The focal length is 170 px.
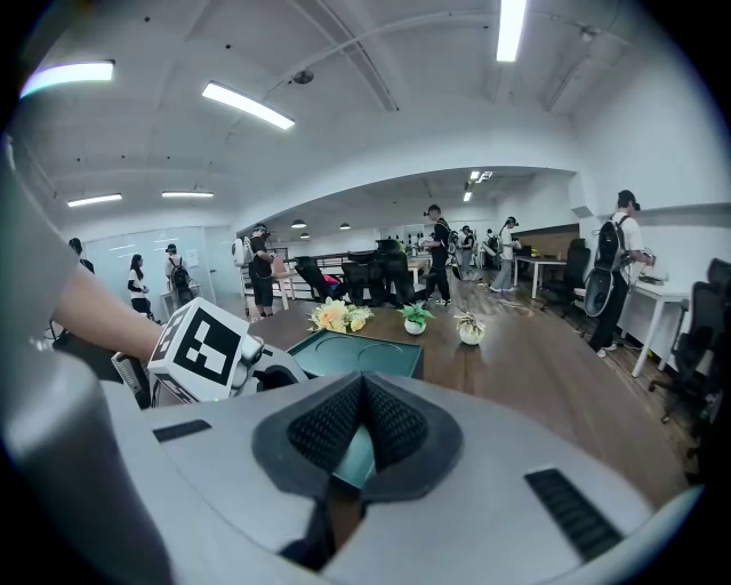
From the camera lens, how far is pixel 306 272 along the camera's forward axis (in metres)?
2.27

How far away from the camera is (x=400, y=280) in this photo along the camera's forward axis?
1.99 m

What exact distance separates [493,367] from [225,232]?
634.5cm

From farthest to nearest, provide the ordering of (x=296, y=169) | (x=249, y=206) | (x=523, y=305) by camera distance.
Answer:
(x=249, y=206)
(x=296, y=169)
(x=523, y=305)

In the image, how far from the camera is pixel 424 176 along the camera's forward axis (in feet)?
7.67

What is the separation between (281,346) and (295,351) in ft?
0.69

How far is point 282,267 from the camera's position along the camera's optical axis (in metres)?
2.80

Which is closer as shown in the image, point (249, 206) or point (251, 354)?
point (251, 354)

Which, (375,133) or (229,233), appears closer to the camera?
(375,133)

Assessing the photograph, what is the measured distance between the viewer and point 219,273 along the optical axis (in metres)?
4.17

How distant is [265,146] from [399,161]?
296.2 cm

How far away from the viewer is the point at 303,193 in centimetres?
315.3

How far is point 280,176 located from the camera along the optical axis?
10.616 feet

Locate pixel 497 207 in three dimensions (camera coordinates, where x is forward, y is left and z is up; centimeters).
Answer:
(386.7, -363.8, 229.1)

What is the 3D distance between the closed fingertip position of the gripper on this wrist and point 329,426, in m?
0.04

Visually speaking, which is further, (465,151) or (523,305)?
(523,305)

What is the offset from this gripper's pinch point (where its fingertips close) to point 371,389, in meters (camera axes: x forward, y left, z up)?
(-0.011, -0.010, -0.007)

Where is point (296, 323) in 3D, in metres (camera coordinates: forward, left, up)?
(0.668, 0.289, -0.142)

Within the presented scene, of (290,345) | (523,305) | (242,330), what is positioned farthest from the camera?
(523,305)

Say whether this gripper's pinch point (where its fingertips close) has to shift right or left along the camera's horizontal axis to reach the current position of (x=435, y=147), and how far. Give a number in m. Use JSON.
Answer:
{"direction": "right", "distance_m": 1.011}

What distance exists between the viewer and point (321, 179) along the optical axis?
9.552ft

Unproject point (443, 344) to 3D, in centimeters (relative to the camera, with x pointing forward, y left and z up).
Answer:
(43.5, -20.9, -15.0)

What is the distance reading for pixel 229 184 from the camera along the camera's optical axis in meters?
3.77

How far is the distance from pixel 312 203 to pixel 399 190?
8.157 ft

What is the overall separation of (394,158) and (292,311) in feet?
9.00

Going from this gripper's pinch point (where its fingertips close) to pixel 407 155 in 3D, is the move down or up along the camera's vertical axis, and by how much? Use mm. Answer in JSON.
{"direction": "up", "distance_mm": 2091}

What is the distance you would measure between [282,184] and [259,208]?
1.04 metres
